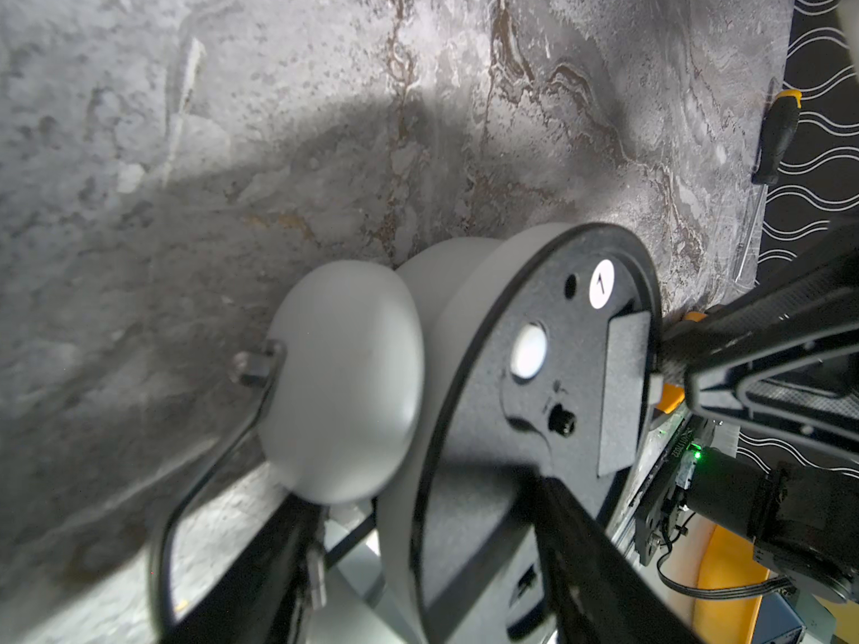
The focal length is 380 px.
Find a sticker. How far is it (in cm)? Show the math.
Position in the image: (601, 286)
Endpoints: (597, 308), (606, 259)
Apparent span = sqrt((606 - 597)**2 + (308 - 259)**2) = 50 px
Actual span ~ 1.2 cm
Depth = focal length * actual span / apparent span = 380 * 1.2 / 50 = 9.1 cm
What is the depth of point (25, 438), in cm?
7.0
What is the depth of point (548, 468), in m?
0.096
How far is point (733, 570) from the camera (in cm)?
37.3
